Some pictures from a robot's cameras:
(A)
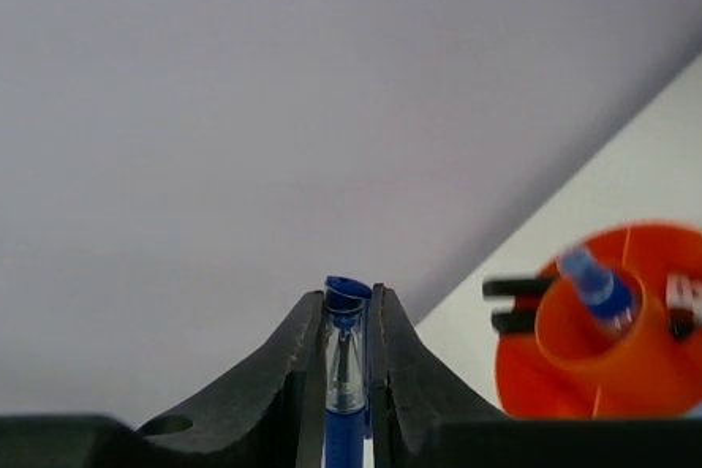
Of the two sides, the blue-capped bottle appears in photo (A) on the right.
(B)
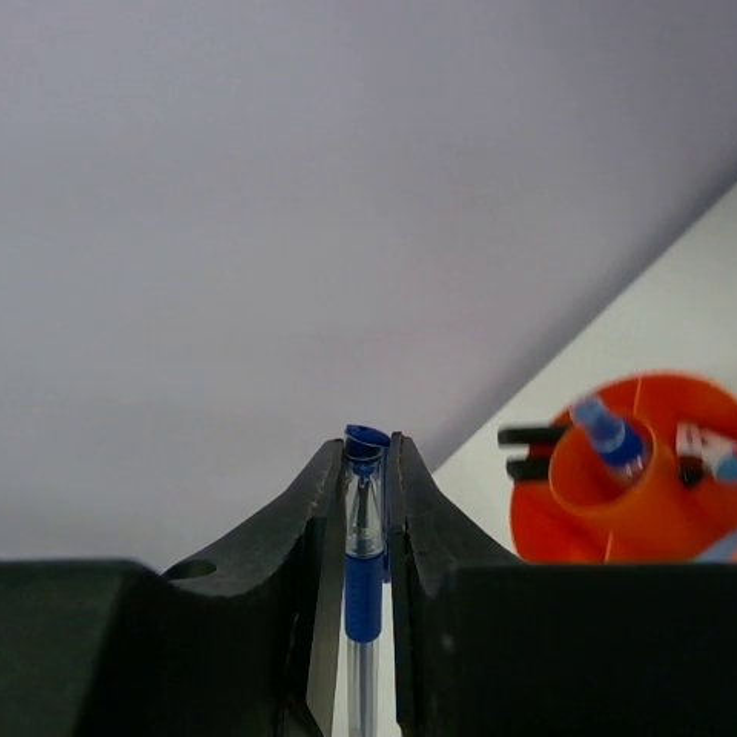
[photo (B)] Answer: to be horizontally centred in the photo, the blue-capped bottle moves left.
